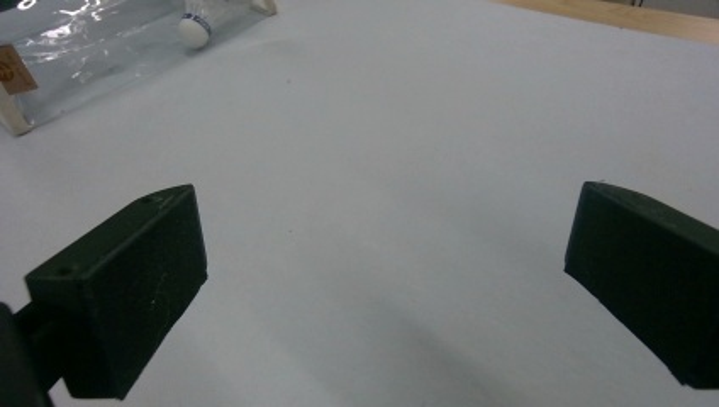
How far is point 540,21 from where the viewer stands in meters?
0.322

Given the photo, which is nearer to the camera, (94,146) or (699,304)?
(699,304)

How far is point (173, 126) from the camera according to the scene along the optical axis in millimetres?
266

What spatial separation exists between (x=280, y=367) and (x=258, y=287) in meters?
0.040

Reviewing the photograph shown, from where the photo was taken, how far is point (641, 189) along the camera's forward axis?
191mm

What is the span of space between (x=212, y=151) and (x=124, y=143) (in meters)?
0.071

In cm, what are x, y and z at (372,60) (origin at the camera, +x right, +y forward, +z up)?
(1.1, 30.1, 11.7)

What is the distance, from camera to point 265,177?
22.4 cm

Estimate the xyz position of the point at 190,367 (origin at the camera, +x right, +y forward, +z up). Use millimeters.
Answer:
(-70, 153, -69)

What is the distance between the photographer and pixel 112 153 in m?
0.252

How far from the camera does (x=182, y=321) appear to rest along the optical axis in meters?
0.167

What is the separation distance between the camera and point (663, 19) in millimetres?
320

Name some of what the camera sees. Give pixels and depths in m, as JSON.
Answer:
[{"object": "shuttlecock", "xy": [194, 29], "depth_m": 0.329}, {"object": "bag", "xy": [77, 43], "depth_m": 0.385}]

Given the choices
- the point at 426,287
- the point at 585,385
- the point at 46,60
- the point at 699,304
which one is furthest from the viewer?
the point at 46,60

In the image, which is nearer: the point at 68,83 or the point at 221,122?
the point at 221,122

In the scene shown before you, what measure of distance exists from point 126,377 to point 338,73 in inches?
10.52

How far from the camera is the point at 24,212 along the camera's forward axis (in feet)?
0.729

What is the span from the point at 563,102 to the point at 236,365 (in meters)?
0.248
